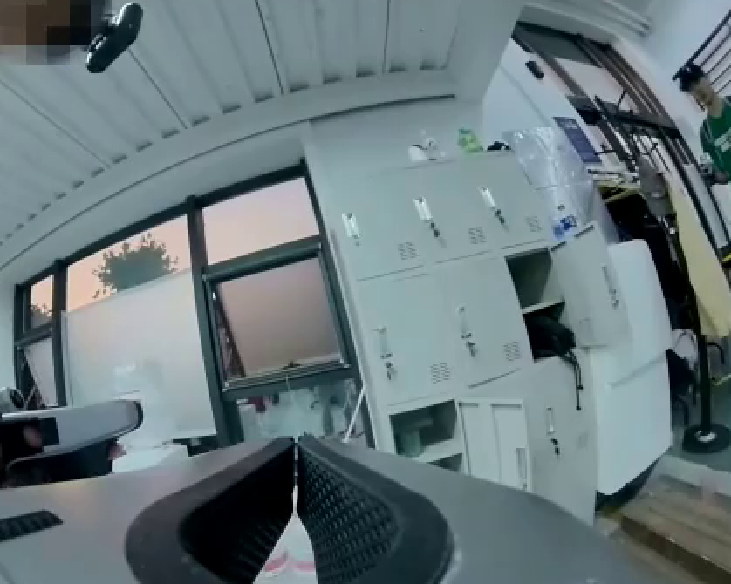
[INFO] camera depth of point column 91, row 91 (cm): 79.0
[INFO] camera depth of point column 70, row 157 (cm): 102.8
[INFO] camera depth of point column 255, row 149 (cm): 158.2
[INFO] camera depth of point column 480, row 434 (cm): 81.3
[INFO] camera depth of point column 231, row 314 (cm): 162.9
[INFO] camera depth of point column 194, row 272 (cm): 154.8
